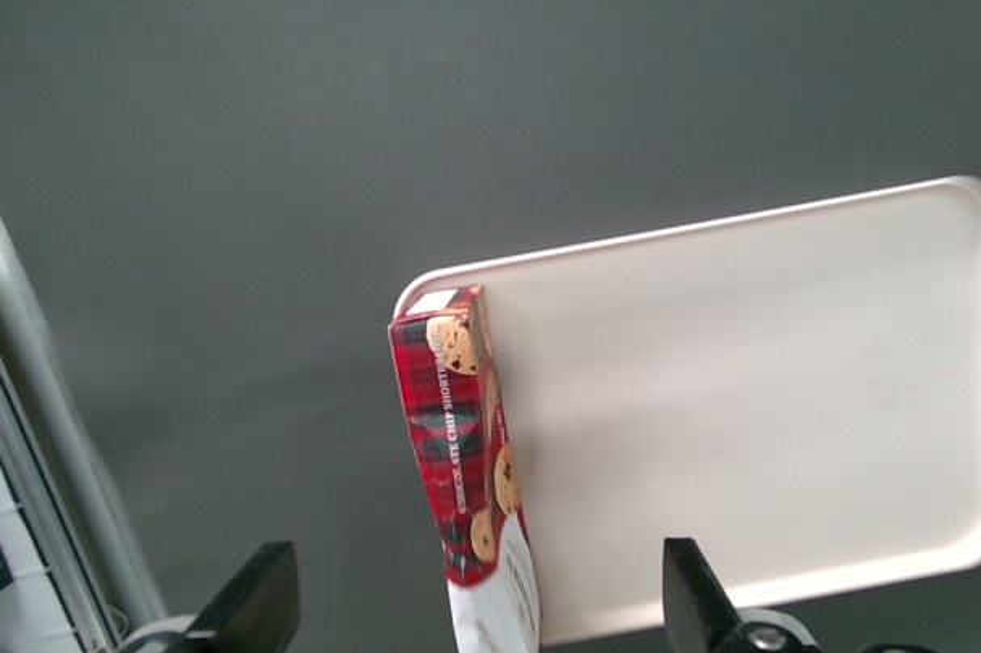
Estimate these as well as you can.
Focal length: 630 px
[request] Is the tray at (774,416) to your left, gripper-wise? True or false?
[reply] False
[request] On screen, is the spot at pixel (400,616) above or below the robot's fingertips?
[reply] Below
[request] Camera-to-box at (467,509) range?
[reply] Roughly 239mm
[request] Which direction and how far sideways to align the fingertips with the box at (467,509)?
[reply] 8mm to the left
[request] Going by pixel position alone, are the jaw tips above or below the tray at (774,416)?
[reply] Below
